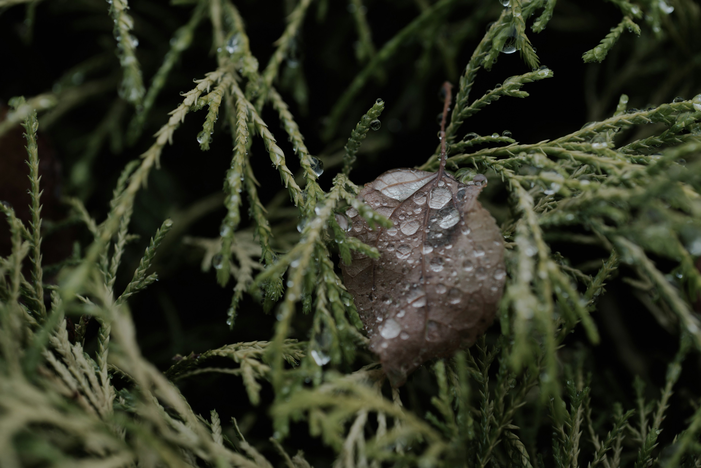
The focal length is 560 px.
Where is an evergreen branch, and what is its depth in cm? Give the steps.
Location: (137, 184)
Edges: (63, 295), (219, 70)
Size in pixels = sqrt((219 - 63)^2 + (295 - 70)^2) = 274 px
Physical size: about 5.8 cm
Distance = focal length * physical size / size in pixels = 560 * 5.8 / 274 = 11.9 cm
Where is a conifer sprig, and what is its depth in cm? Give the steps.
Location: (35, 211)
Edges: (22, 99), (41, 320)
Size in pixels = sqrt((41 - 22)^2 + (320 - 99)^2) = 222 px
Physical size: about 5.4 cm
Distance = focal length * physical size / size in pixels = 560 * 5.4 / 222 = 13.6 cm
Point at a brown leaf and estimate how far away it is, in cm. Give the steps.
Location: (425, 269)
Edges: (399, 384), (442, 168)
Size in pixels = sqrt((442 - 399)^2 + (384 - 168)^2) = 220 px
Physical size: about 5.2 cm
Distance = focal length * physical size / size in pixels = 560 * 5.2 / 220 = 13.2 cm
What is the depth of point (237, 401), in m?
0.189
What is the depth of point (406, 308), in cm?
12.9
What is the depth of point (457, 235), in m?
0.132
